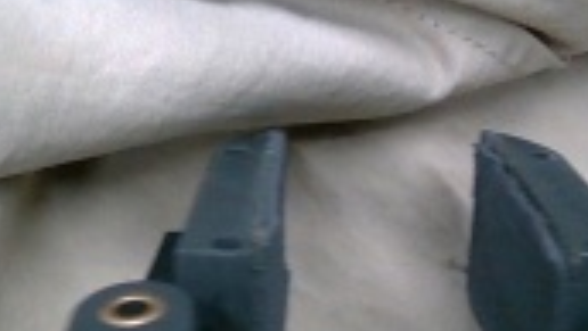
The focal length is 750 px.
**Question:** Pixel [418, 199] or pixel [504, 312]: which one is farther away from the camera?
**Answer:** Pixel [418, 199].

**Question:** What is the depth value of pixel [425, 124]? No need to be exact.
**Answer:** 132 mm.

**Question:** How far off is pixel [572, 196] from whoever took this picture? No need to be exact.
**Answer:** 81 mm.

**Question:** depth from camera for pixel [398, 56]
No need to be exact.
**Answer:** 129 mm.

